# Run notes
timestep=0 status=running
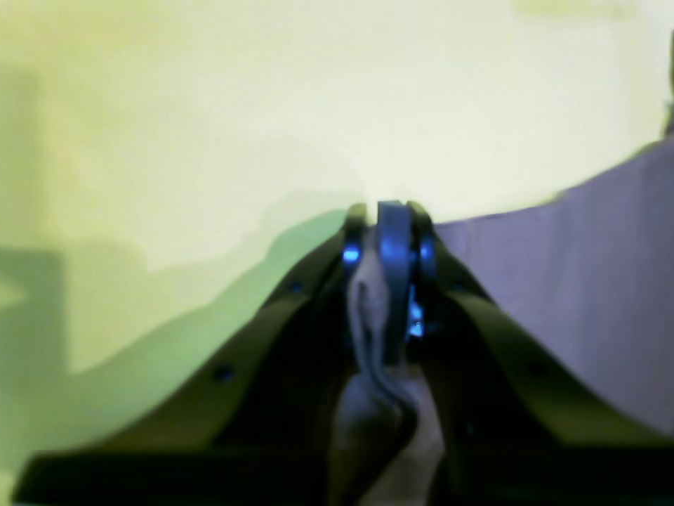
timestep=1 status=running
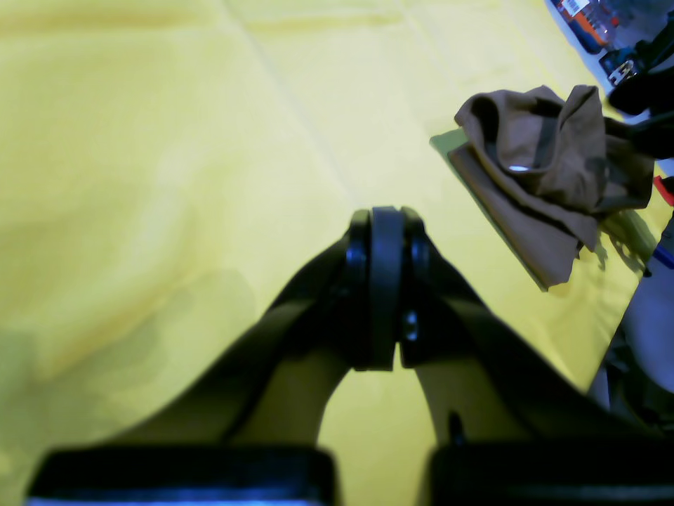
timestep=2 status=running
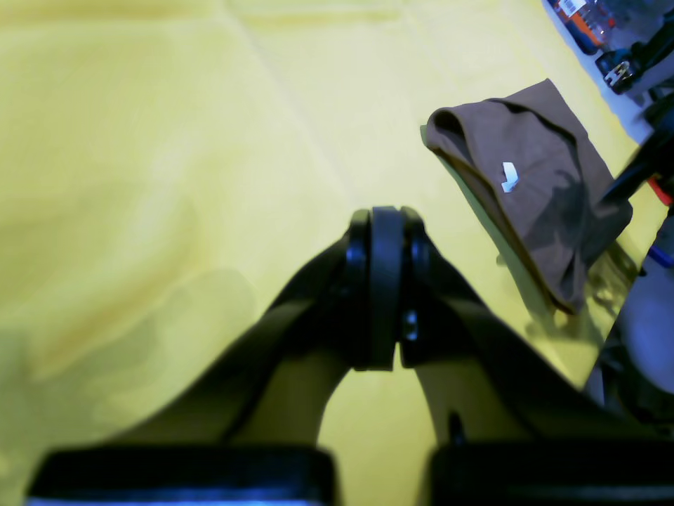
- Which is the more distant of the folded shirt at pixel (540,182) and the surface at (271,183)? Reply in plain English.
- Of the folded shirt at pixel (540,182) and the surface at (271,183), the camera is farther from the folded shirt at pixel (540,182).
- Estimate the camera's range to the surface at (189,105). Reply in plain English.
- The camera sees the surface at (189,105) at a depth of 23.3 centimetres.
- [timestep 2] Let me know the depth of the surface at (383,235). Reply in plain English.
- From the lens, the surface at (383,235) is about 9.7 centimetres away.
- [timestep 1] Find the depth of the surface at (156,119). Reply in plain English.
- Measured from the camera, the surface at (156,119) is 22.5 centimetres away.
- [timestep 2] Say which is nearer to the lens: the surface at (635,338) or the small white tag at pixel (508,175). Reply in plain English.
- Checking the surface at (635,338) against the small white tag at pixel (508,175), the one with less depth is the small white tag at pixel (508,175).
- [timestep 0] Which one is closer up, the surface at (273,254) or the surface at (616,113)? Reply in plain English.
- Between the surface at (616,113) and the surface at (273,254), the nearer to the camera turns out to be the surface at (273,254).
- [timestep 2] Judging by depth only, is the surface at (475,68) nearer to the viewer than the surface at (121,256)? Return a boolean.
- False
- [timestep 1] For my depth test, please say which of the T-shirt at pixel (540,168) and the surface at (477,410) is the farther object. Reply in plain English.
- From the camera's viewpoint, the farther of the T-shirt at pixel (540,168) and the surface at (477,410) is the T-shirt at pixel (540,168).
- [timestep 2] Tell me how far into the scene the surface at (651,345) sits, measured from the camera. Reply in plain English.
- Seen from the camera, the surface at (651,345) lies at a depth of 96.4 centimetres.
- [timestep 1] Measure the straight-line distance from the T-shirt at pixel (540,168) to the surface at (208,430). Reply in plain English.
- As the crow flies, the T-shirt at pixel (540,168) to the surface at (208,430) is 39.1 centimetres.
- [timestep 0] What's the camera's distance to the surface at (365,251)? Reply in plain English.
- The surface at (365,251) is at a depth of 10.0 centimetres.
